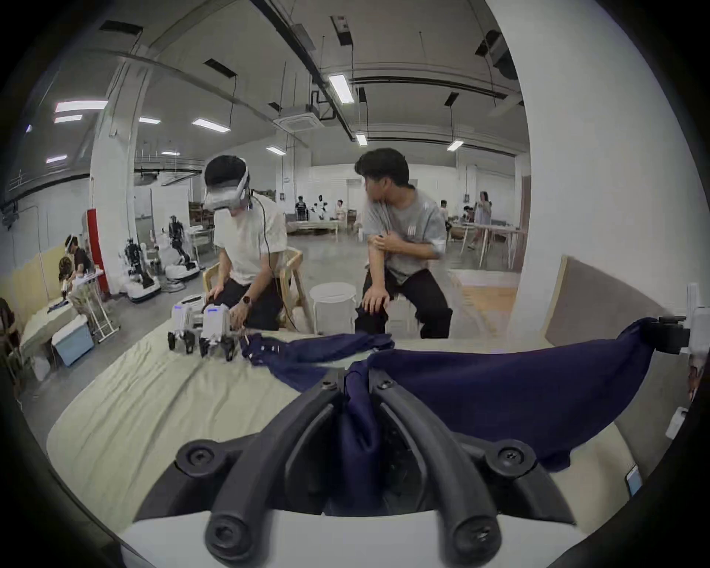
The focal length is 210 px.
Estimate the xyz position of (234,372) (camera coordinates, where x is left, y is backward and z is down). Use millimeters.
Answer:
(403, -589, 294)

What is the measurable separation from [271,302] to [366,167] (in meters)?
0.801

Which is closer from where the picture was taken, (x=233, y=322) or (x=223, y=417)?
(x=223, y=417)

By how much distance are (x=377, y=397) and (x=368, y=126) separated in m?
8.785

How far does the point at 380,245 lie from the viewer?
3.304 ft

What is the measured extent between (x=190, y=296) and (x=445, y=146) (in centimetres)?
848.1

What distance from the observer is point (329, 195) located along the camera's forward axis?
7.378 meters

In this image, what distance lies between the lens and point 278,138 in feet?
21.926

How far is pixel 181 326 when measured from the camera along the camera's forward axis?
0.661m

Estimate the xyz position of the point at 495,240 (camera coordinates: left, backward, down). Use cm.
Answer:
(-420.7, -533.6, -133.9)

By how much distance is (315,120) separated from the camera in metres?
4.063

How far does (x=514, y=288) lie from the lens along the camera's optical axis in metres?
2.458

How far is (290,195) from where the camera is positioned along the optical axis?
747.3 cm

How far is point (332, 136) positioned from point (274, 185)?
9.661ft

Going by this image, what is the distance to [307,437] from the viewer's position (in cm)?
6.1

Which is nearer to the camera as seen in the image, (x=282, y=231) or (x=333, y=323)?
(x=282, y=231)

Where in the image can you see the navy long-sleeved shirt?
(499, 396)

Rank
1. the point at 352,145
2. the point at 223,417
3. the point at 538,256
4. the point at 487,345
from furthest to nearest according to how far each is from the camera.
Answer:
the point at 352,145 → the point at 538,256 → the point at 487,345 → the point at 223,417
